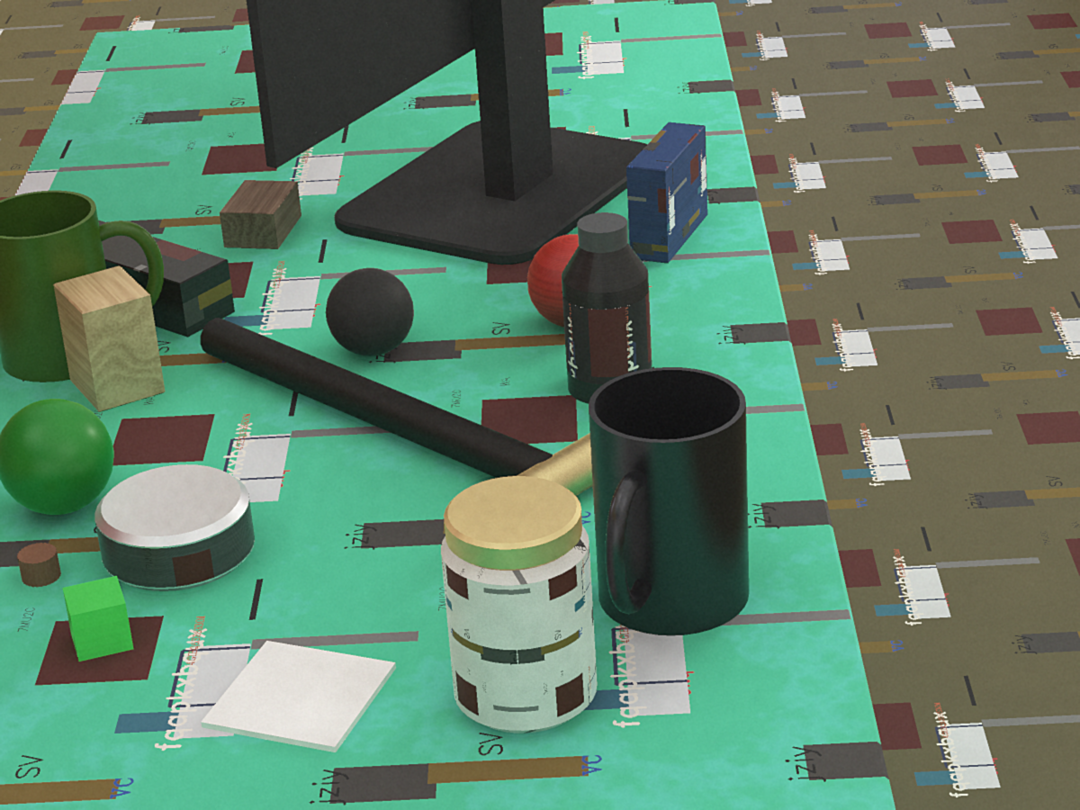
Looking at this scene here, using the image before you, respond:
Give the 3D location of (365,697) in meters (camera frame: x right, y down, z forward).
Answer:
(-0.087, 0.146, 1.136)

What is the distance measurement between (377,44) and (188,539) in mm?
431

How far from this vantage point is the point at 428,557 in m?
1.253

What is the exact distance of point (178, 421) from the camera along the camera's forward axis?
4.622 feet

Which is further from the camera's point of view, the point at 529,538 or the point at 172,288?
the point at 172,288

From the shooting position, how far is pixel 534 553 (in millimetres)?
1056

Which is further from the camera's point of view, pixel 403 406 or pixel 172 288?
pixel 172 288

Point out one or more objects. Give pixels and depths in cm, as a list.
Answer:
- ball (55, 456): 127.7 cm
- block (260, 214): 161.7 cm

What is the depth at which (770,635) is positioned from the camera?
1.168 metres

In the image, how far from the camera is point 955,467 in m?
2.517

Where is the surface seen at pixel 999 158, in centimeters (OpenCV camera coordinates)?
(66.0, -35.4, 327.2)

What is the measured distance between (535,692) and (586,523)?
20.1 cm

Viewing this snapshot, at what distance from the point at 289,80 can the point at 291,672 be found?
0.439 meters

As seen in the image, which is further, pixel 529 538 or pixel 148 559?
pixel 148 559

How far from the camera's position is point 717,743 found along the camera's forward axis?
1.091m

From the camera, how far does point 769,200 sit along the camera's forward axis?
3189 millimetres

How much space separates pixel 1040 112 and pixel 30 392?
89.74 inches

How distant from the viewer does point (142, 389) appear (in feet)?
4.704
